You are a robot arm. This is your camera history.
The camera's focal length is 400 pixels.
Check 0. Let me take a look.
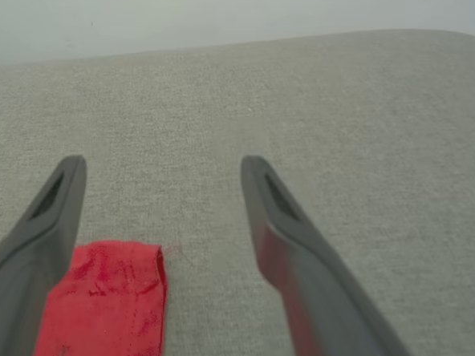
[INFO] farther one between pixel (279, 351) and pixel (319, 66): pixel (319, 66)
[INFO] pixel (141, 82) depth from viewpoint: 13.0 inches
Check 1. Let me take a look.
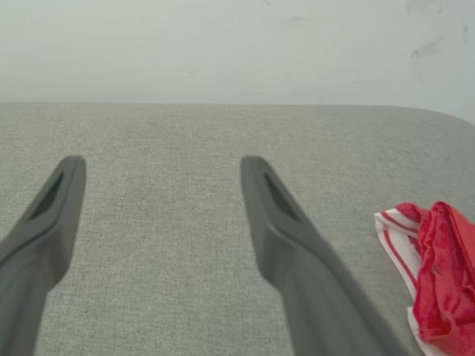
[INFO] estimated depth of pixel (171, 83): 26.3 inches
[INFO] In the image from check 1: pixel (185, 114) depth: 19.1 inches
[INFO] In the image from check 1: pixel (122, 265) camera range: 11.2 inches
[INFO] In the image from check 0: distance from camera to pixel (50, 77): 13.4 inches
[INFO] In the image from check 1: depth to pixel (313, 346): 2.9 inches
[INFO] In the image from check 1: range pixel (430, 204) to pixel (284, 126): 6.5 inches
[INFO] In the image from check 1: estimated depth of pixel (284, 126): 18.6 inches
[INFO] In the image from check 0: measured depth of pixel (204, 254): 8.3 inches
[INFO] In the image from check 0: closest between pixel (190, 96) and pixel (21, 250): pixel (21, 250)
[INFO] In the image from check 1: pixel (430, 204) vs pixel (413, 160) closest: pixel (430, 204)
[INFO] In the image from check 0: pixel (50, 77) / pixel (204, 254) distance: 9.6 inches
